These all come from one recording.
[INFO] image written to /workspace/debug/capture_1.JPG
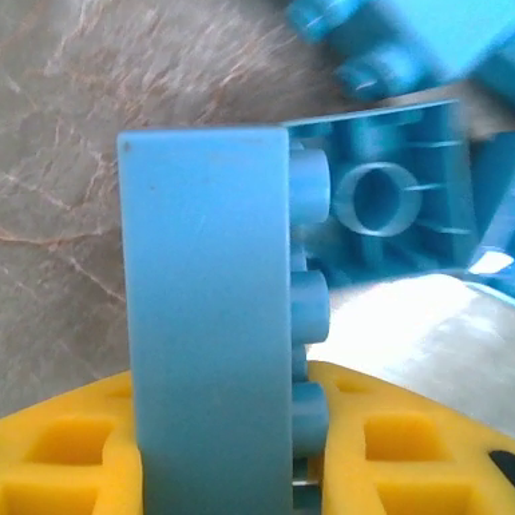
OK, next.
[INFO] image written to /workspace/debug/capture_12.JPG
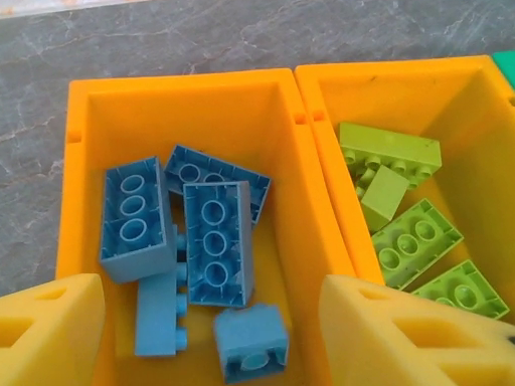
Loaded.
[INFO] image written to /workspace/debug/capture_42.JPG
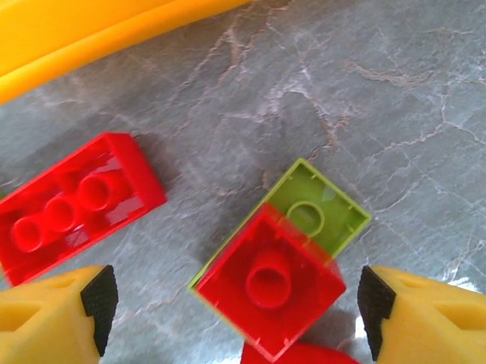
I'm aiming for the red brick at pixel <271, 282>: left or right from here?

Right

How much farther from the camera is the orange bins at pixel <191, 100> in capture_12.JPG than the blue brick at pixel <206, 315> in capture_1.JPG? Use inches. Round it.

6 inches

